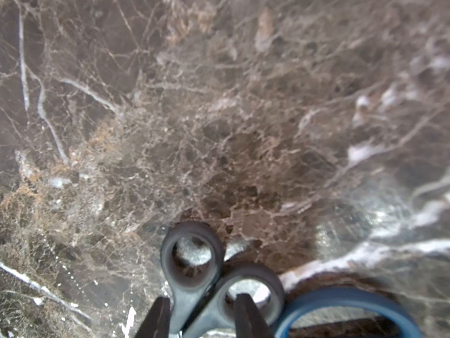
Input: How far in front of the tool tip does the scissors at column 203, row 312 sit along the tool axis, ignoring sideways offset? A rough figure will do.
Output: About 1 centimeter.
